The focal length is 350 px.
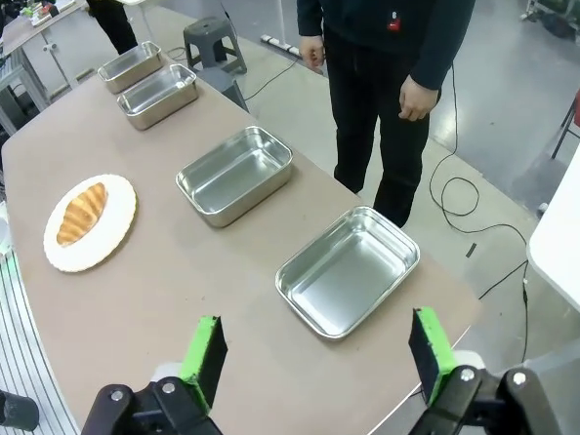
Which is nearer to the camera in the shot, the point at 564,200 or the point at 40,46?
the point at 564,200

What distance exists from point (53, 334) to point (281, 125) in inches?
69.84

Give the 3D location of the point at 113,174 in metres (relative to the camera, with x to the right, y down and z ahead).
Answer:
(-0.380, -0.095, 0.694)

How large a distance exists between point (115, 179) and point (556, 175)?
2120 millimetres

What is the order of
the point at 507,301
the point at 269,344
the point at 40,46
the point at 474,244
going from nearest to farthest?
the point at 269,344 < the point at 507,301 < the point at 474,244 < the point at 40,46

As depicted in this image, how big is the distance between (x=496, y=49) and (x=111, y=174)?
3008mm

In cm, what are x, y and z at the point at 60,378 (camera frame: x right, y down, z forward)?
(-38.4, 26.5, 45.5)

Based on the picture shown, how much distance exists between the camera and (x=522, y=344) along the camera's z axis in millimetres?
1161

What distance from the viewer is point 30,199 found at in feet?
2.27

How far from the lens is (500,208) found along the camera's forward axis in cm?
154.3

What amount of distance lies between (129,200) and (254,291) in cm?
31.0

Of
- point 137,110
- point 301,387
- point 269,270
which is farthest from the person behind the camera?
point 137,110

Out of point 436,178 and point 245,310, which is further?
point 436,178

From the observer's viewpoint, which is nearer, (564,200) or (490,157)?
(564,200)

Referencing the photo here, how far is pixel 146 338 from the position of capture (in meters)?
0.49

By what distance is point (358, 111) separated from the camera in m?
1.15

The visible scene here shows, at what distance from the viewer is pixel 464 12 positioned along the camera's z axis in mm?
576

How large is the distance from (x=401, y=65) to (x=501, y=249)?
1075 millimetres

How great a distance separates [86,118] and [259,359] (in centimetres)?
79.2

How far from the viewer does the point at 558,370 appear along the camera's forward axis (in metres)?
1.07

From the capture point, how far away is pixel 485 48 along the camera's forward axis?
2.39m

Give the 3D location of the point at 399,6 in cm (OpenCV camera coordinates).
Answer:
(23.2, -45.5, 63.8)

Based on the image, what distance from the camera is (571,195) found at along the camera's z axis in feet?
1.84
